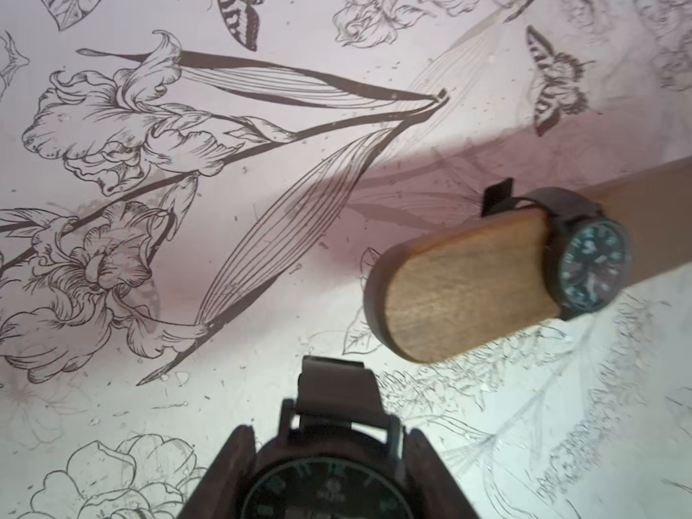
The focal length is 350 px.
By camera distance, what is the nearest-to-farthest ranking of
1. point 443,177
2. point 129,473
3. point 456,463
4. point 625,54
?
point 129,473
point 456,463
point 443,177
point 625,54

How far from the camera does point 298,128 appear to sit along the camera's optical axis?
234 mm

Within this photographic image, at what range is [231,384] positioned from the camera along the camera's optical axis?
0.662ft

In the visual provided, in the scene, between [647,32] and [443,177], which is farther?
[647,32]

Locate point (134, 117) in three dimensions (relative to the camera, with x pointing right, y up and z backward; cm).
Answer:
(-13.3, 8.4, -21.0)

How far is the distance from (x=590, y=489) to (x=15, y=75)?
0.44 meters

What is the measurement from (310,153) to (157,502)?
0.689 ft

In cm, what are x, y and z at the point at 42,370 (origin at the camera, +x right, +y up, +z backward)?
(-16.4, -5.6, -18.1)

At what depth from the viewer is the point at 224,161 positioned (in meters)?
0.22

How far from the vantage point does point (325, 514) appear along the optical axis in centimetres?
7.2

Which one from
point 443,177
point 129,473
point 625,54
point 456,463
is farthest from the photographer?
point 625,54

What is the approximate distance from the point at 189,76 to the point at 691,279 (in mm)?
403

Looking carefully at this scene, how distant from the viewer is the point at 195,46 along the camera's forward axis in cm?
22.5

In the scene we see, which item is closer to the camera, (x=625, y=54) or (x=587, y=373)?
(x=587, y=373)

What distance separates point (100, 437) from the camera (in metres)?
0.18

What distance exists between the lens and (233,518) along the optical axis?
3.03 inches

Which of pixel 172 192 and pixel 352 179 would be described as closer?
pixel 172 192

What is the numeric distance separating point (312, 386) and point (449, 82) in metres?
0.26

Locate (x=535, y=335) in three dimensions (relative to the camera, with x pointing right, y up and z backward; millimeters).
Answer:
(131, -49, -251)

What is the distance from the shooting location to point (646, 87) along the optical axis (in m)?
0.31

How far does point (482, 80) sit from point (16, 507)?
0.38 m

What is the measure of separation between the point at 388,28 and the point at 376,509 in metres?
0.28

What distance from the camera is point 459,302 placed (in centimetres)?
15.0
